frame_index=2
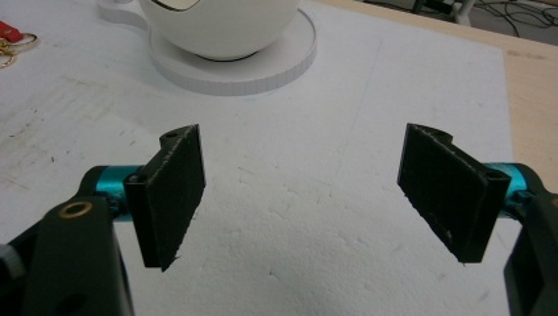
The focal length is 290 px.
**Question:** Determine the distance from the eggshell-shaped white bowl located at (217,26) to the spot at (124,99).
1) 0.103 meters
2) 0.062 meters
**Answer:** 1

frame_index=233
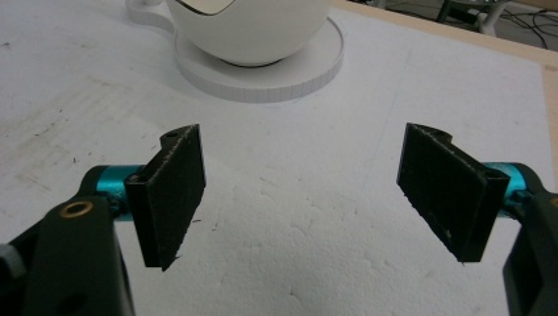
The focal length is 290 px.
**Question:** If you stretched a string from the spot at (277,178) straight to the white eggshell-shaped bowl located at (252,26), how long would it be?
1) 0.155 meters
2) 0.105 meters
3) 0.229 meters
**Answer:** 2

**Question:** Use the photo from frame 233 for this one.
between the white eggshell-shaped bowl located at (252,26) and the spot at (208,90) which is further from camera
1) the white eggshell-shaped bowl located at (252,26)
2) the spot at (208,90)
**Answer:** 2

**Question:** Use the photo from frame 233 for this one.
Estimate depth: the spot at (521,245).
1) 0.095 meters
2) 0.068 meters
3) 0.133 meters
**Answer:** 2

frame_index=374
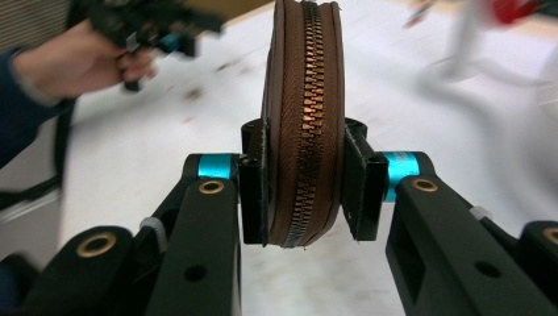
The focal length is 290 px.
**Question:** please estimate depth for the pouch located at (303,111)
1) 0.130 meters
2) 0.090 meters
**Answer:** 2

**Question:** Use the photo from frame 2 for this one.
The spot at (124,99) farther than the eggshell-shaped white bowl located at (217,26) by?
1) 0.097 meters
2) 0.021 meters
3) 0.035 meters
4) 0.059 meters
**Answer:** 3

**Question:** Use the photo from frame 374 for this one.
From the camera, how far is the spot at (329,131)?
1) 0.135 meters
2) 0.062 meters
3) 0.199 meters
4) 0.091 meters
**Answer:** 4

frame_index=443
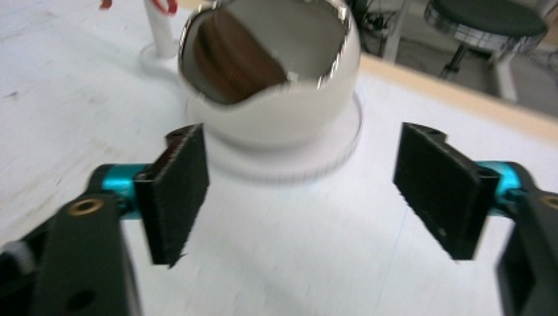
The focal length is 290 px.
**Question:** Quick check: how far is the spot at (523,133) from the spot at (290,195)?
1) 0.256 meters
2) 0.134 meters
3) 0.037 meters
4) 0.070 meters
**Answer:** 1

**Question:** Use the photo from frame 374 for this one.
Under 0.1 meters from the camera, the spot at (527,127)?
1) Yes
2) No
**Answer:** 2

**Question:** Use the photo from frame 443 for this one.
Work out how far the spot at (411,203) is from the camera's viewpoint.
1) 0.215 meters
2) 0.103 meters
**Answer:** 2

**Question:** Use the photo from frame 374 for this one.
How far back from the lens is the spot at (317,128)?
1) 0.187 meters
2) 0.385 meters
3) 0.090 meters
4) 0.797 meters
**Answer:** 3

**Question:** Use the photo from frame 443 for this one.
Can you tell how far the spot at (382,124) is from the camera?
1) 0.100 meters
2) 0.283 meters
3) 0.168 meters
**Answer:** 2

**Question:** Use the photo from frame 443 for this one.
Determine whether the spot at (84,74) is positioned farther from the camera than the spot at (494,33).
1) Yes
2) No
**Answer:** 2

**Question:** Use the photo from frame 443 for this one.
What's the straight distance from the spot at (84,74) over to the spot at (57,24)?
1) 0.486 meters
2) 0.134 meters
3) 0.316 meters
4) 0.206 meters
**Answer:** 2

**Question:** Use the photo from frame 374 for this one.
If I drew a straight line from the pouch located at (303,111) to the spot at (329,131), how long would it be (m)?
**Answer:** 0.011 meters

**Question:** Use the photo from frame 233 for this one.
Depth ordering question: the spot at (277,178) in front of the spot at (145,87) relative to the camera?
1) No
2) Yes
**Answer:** 2

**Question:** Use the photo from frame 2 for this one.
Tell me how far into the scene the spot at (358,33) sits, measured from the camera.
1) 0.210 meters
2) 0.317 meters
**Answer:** 2

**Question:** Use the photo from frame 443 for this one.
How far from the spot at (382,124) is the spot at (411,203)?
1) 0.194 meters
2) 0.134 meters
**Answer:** 1

